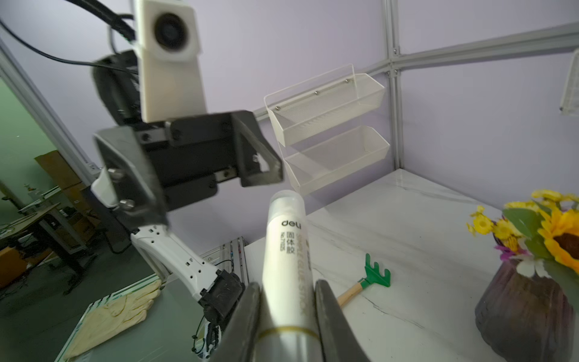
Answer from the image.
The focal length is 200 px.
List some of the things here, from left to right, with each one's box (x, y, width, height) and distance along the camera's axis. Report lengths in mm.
1. beige glove: [64, 280, 97, 79]; 646 mm
2. white wall basket: [264, 65, 121, 82]; 675 mm
3. green toy rake: [337, 253, 54, 55]; 501 mm

